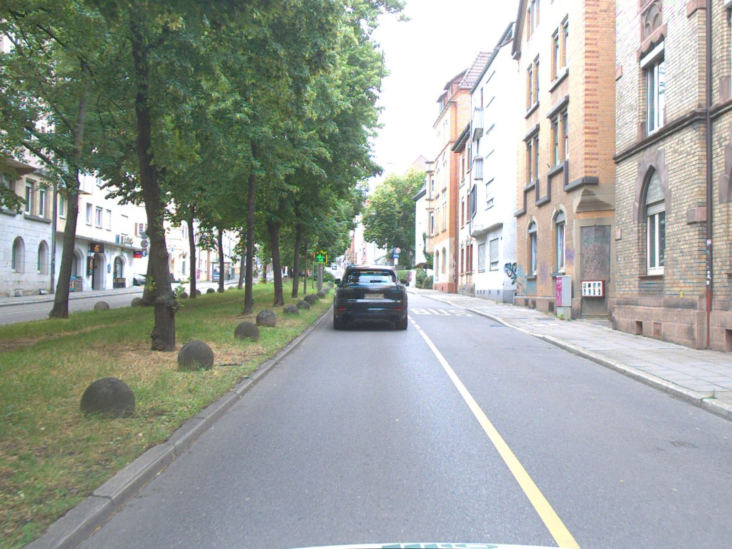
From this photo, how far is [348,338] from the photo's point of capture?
16.9 m

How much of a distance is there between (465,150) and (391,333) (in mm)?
35010

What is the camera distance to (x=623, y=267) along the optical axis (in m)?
19.6

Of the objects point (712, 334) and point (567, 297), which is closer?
point (712, 334)

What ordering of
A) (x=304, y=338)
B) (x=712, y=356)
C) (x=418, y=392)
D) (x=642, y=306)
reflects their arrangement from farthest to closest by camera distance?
(x=642, y=306) > (x=304, y=338) > (x=712, y=356) > (x=418, y=392)

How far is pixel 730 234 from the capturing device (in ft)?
46.2

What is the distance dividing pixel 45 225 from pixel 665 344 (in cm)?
3725

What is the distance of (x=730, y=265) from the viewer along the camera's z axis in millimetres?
14077

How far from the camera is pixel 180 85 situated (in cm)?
1101

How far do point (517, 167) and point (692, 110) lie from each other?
2150cm

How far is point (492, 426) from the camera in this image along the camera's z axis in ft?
24.0

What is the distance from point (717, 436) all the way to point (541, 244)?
2202 cm

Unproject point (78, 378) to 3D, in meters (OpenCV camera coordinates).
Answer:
(-3.42, 1.18, 8.99)

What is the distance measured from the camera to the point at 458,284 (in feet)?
186

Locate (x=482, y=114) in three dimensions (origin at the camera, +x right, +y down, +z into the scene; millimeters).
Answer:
(6511, -8522, 40914)

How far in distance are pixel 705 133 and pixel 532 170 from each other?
1584cm

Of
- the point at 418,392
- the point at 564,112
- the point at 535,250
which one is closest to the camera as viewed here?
the point at 418,392

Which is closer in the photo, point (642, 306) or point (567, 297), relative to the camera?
point (642, 306)

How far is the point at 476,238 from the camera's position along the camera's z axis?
44.5 meters

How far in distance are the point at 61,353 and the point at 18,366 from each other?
1.58m

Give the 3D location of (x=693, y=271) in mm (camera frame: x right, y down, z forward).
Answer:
(6855, -61, 15159)

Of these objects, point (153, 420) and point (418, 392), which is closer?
point (153, 420)

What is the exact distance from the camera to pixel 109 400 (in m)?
6.87
